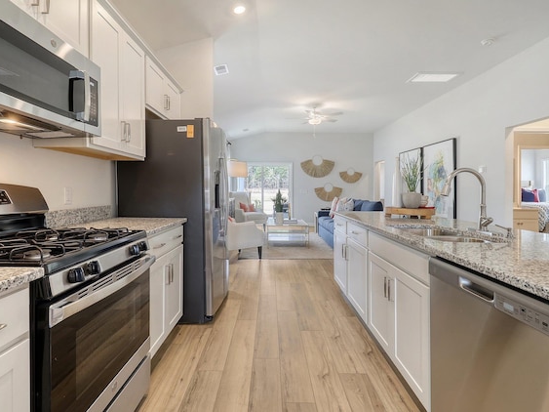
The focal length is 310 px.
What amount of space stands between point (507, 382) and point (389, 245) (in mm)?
973

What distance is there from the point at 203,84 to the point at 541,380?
356 centimetres

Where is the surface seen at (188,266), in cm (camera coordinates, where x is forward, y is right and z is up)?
(255, -70, -49)

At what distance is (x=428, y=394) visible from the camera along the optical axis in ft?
4.63

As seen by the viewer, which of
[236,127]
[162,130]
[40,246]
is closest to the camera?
[40,246]

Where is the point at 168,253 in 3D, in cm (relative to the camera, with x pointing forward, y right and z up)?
(215, -73, -33)

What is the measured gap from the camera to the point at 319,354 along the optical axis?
6.99 ft

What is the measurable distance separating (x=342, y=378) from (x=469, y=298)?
1.06 meters

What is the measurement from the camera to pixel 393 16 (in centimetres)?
310

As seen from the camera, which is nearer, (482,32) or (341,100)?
(482,32)

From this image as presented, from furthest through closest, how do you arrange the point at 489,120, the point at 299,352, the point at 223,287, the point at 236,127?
the point at 236,127, the point at 489,120, the point at 223,287, the point at 299,352

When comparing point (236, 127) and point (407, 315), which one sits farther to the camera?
point (236, 127)

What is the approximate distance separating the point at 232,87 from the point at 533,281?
4.99 meters

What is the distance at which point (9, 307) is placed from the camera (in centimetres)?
83

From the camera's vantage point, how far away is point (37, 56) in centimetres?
125

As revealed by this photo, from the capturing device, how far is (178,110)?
10.7 feet

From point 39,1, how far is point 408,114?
23.0 feet

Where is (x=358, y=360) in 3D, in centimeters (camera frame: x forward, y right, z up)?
(205, 54, -100)

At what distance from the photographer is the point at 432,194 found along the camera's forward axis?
591cm

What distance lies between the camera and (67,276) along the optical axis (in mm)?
1010

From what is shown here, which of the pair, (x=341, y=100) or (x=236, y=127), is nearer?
(x=341, y=100)

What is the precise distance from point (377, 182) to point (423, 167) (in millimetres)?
3103

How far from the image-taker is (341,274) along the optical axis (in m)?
3.14
